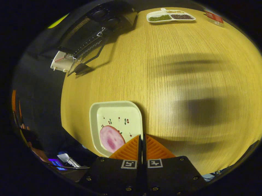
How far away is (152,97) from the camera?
0.16m

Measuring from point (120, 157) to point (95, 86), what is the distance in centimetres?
23.6

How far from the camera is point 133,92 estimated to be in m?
0.18

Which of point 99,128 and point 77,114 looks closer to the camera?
point 99,128

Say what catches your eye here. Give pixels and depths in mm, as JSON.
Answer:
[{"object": "pink food slice", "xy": [111, 138], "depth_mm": 181}, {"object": "wooden worktop", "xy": [183, 81], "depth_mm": 127}, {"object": "square plate", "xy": [112, 117], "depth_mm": 189}]

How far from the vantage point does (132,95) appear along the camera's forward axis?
18.0 centimetres

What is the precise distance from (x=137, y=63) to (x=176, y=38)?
123mm

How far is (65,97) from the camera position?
1.410 ft

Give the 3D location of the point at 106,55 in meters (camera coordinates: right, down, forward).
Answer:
(-0.086, -0.160, 0.253)

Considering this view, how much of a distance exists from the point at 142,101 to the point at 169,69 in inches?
3.48

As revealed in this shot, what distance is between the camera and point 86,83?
289 mm

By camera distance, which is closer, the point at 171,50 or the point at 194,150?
the point at 194,150

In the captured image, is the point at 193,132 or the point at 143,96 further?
the point at 143,96

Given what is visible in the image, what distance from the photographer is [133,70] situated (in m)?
0.19

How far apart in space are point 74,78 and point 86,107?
0.24 m

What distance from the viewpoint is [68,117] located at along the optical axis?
0.37m

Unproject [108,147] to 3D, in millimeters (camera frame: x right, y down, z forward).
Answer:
(-62, 142, 186)

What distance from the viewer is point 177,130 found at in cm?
12.2
